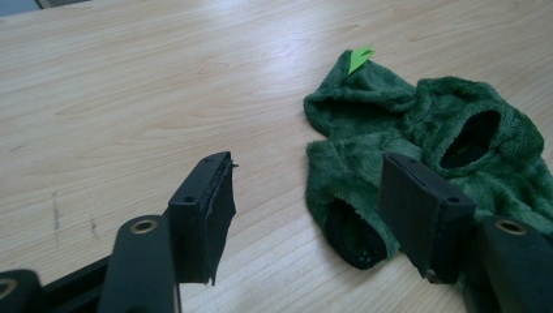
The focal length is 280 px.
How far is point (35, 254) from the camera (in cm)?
17.5
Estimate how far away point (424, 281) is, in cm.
17.7
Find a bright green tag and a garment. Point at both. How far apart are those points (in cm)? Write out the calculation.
Bright green tag: pixel (359, 58), depth ≈ 24.4 cm
Garment: pixel (418, 142), depth ≈ 22.2 cm
Gap across the image ≈ 8.4 cm
Depth gap = 24.4 - 22.2 = 2.2 cm
Total distance = sqrt(gap across the image^2 + depth gap^2) = sqrt(8.4^2 + 2.2^2) = 8.7 cm
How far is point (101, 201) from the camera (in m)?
0.197
